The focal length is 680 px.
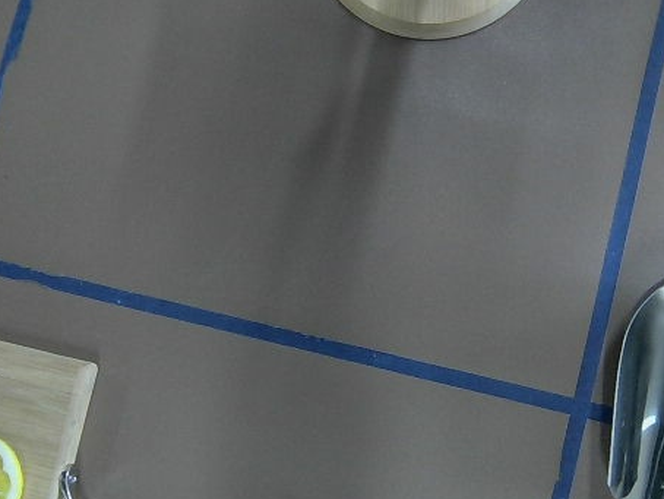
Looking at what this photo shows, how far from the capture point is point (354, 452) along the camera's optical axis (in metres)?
0.401

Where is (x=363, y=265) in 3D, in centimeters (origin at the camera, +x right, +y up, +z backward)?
(1.9, -1.0, -41.4)

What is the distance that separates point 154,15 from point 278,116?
10.6 centimetres

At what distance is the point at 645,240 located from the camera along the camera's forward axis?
39.9 cm

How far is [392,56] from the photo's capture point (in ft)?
1.402

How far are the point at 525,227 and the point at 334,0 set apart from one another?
0.188 metres

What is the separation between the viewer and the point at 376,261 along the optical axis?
413 mm

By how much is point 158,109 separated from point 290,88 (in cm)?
8.5

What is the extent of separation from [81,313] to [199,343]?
7.7cm

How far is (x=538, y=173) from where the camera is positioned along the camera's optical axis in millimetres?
410

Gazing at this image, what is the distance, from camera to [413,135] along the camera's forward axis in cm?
42.0

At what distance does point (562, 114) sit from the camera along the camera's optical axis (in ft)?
1.354

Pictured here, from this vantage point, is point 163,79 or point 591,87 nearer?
point 591,87

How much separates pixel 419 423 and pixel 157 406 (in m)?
0.160

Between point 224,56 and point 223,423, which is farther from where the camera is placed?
point 224,56

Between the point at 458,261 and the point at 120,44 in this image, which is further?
the point at 120,44

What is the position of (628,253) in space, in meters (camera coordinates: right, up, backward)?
(0.178, -0.003, -0.399)

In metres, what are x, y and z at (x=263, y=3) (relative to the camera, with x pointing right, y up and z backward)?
(-0.043, 0.157, -0.440)

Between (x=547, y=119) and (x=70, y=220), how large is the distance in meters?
0.304

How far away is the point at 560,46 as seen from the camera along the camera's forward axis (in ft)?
1.371

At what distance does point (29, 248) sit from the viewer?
0.436 m
